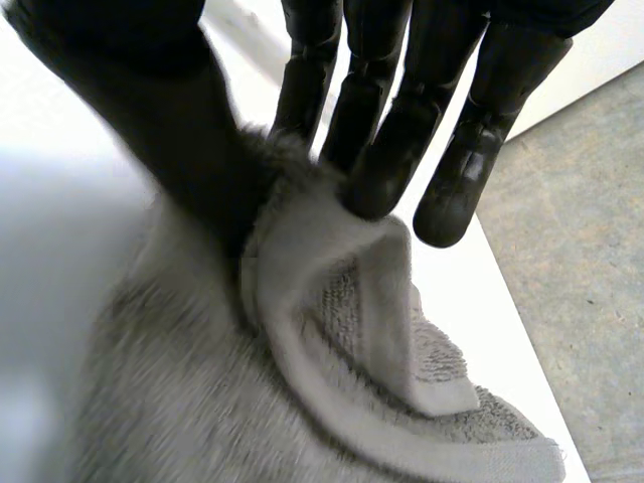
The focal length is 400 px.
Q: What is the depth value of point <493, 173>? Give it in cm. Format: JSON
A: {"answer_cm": 80}
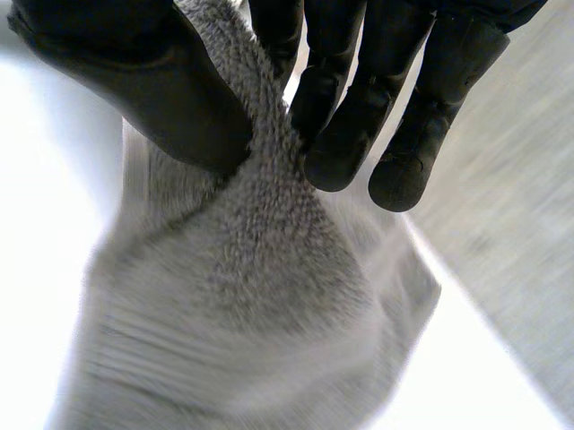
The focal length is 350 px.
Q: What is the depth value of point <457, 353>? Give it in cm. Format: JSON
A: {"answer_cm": 47}
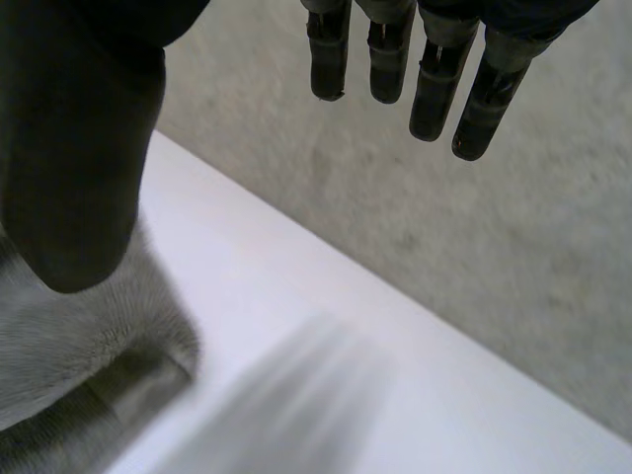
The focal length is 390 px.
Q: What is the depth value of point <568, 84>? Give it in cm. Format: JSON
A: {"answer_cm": 46}
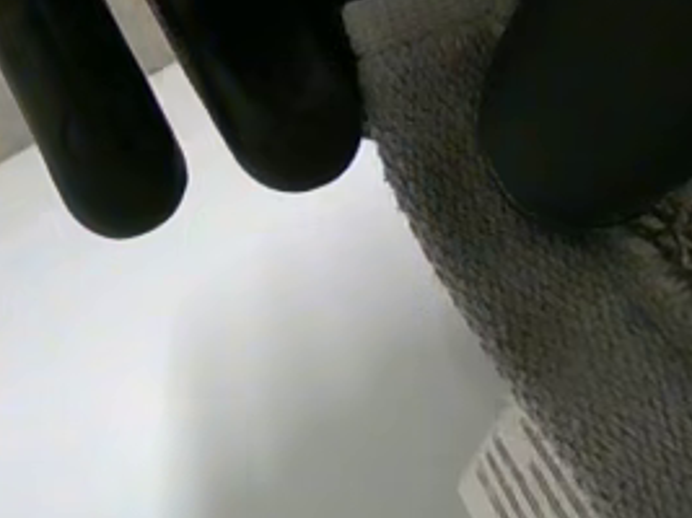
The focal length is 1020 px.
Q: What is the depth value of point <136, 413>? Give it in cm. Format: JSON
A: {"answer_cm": 26}
